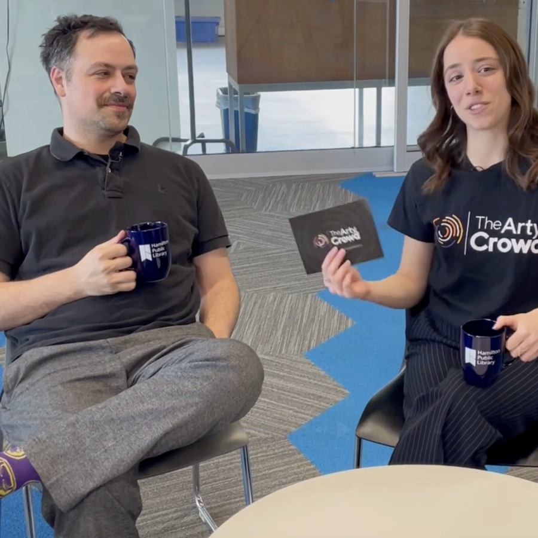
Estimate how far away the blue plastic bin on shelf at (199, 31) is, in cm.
516.4
